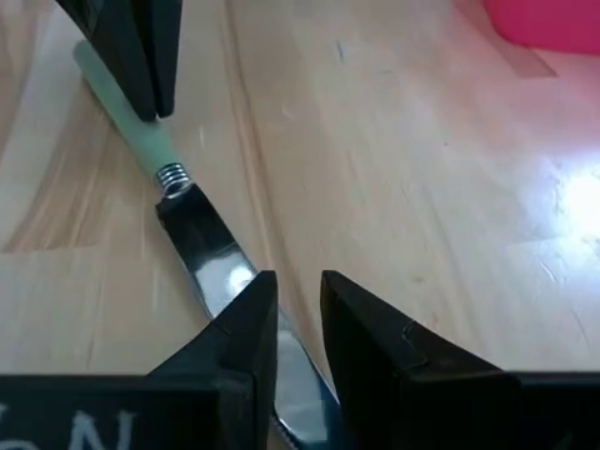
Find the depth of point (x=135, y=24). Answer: approximately 13.2 centimetres
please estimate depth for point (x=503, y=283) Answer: approximately 13.6 centimetres
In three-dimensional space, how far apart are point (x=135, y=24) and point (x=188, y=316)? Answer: approximately 9.9 centimetres
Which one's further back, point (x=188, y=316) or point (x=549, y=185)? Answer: point (x=549, y=185)
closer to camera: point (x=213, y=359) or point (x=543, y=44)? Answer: point (x=213, y=359)
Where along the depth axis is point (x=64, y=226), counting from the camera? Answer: approximately 13.0 centimetres
